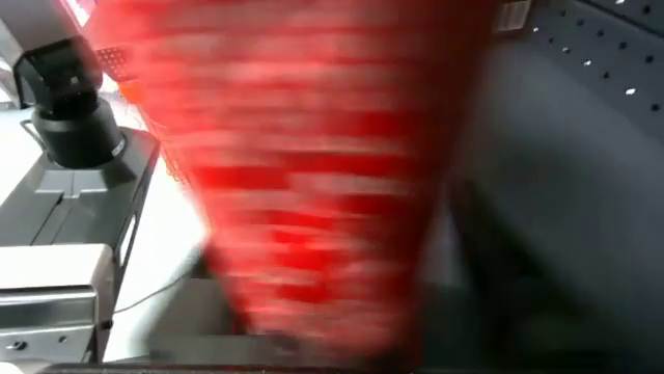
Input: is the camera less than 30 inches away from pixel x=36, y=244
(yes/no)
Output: Yes.
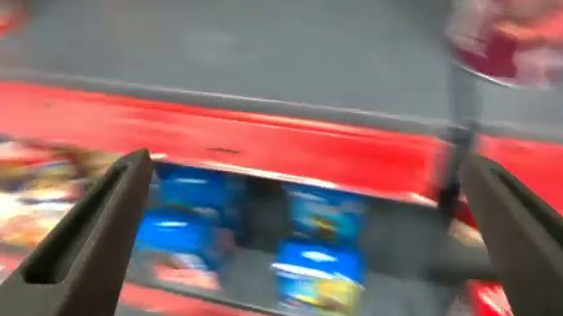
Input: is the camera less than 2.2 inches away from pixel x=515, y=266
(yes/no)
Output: No.
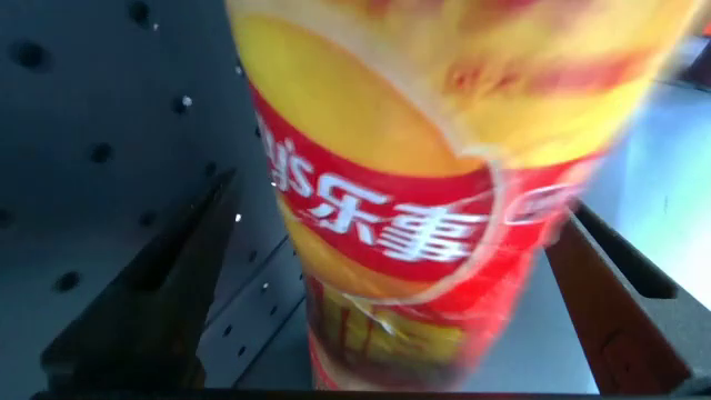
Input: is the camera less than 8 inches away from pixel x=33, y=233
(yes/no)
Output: Yes.
